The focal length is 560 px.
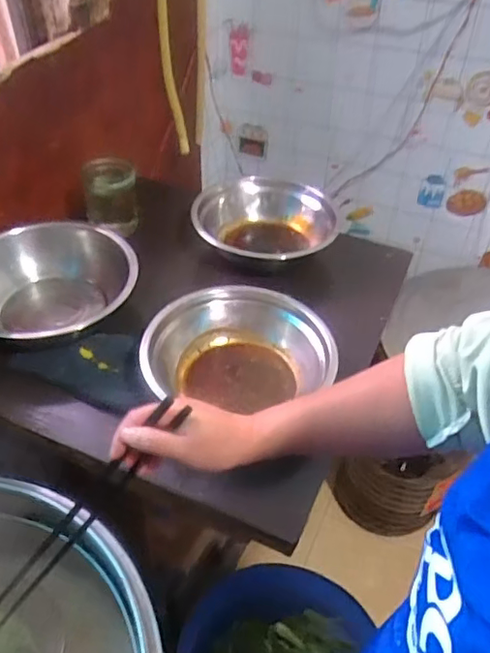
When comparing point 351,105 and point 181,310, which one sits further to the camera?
point 351,105

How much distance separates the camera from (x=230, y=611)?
3.582 feet

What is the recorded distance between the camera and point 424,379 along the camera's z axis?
441 millimetres

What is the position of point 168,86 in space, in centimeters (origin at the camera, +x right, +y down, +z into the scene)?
(-17.1, -53.0, 126.8)

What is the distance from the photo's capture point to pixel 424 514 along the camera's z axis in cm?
138.9

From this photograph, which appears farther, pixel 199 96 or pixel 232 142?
pixel 232 142

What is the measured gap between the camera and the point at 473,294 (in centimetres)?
139.8

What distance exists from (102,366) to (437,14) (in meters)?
0.925

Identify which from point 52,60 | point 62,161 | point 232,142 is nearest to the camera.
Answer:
point 52,60

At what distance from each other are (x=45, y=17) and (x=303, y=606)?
1.215 m

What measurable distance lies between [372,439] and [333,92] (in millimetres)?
1111

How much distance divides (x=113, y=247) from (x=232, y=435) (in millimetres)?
491

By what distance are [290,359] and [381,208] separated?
0.868 m

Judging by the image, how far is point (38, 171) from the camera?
949 mm

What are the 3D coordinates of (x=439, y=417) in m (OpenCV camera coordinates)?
(0.150, 0.070, 0.435)

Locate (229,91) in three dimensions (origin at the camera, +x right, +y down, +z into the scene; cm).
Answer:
(-4.2, -60.7, 148.6)

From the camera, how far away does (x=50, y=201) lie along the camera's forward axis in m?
1.009

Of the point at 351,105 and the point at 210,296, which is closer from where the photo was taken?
the point at 210,296

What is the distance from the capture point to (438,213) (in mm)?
1474

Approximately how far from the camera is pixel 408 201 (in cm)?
147.2

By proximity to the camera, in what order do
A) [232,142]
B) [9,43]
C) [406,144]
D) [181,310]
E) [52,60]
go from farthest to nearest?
[232,142]
[406,144]
[9,43]
[52,60]
[181,310]

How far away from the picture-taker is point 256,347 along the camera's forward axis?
810 millimetres

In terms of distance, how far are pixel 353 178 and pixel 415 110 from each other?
24.7cm
